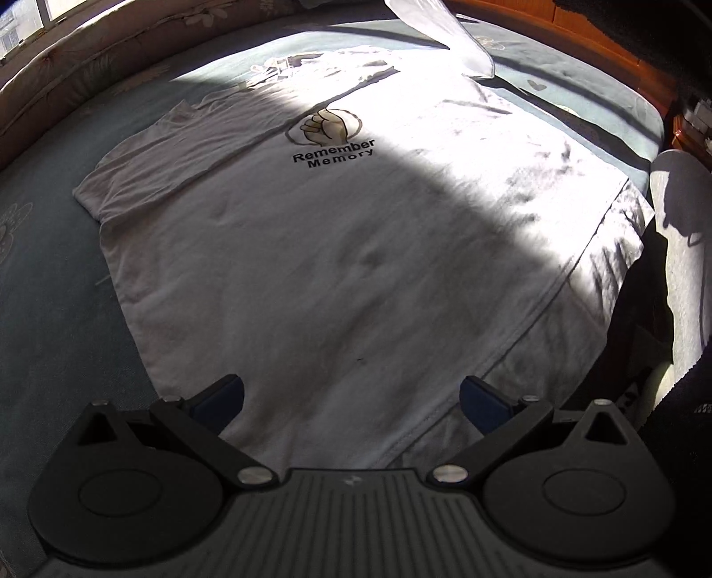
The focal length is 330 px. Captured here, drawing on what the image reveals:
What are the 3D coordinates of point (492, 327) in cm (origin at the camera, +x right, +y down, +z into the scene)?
(8.5, 1.6, 18.9)

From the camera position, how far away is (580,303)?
196mm

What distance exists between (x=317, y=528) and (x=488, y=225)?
232 millimetres

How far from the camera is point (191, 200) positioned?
0.251 m

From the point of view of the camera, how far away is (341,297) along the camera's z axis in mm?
201

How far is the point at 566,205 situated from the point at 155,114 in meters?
0.531

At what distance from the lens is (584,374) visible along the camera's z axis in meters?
0.171

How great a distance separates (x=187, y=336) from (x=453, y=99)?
14.76 inches

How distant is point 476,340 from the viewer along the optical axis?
186 mm

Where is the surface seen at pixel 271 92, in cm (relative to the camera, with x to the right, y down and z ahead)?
(-10.5, -26.7, 35.8)

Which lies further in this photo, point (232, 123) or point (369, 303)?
point (232, 123)

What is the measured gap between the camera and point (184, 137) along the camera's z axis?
12.29 inches

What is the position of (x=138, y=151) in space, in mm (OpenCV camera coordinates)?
(-254, -177, 305)

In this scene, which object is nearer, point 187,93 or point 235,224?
point 235,224

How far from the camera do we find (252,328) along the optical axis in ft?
0.626

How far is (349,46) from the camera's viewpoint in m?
0.458

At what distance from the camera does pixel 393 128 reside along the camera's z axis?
0.295m

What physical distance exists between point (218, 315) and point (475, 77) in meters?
0.466

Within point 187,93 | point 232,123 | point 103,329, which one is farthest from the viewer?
point 187,93

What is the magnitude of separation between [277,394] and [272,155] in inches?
8.49

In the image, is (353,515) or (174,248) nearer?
(353,515)

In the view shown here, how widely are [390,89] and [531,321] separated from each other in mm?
320

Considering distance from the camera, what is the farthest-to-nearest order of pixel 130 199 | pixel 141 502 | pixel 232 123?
pixel 232 123 → pixel 130 199 → pixel 141 502
